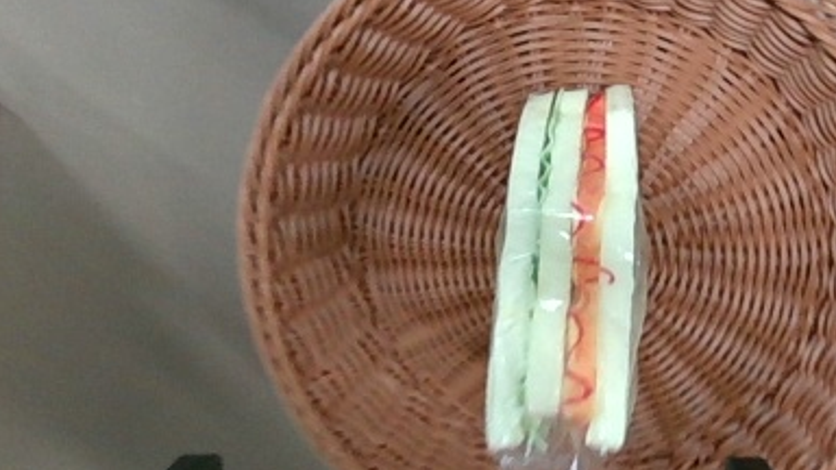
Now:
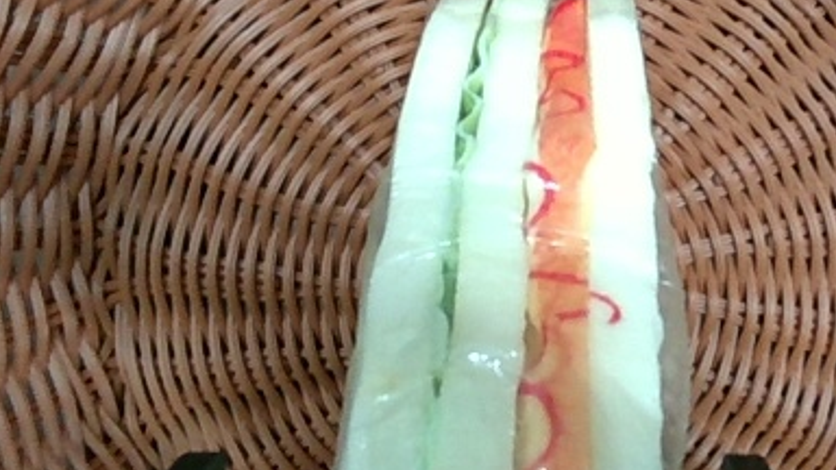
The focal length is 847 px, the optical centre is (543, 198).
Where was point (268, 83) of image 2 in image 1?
[438, 141]
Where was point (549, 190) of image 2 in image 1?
[582, 217]
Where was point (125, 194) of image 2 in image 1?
[366, 205]
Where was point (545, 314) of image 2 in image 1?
[579, 279]
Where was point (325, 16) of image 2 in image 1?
[466, 102]
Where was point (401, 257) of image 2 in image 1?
[513, 254]
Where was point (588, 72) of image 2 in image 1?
[604, 147]
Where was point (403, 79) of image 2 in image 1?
[512, 134]
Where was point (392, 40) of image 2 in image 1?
[504, 113]
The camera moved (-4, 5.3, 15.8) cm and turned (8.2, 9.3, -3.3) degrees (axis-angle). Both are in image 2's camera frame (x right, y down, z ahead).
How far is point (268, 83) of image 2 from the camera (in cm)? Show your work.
Same point in image 1: (438, 141)
Lens distortion: small
With the camera's turn undone = (438, 141) rotated by (-8.2, -9.3, 3.3) degrees = (294, 253)
Disparity in y = 253 − 83 = 170 px
Pixels from centre = 253 − 198 = 55 px
Depth = (focal length × move down − pixels from centre × move ahead) / disparity = (847 × 5.3 − 55 × 15.8) / 170 = (4489.1 − 869) / 170 = 3620.1 / 170 = 21.3 cm
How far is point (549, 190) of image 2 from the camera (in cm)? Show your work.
Same point in image 1: (582, 217)
Lens distortion: small
With the camera's turn undone = (582, 217) rotated by (-8.2, -9.3, 3.3) degrees = (439, 338)
Disparity in y = 338 − 190 = 148 px
Pixels from centre = 338 − 198 = 140 px
Depth = (focal length × move down − pixels from centre × move ahead) / disparity = (847 × 5.3 − 140 × 15.8) / 148 = (4489.1 − 2212) / 148 = 2277.1 / 148 = 15.4 cm
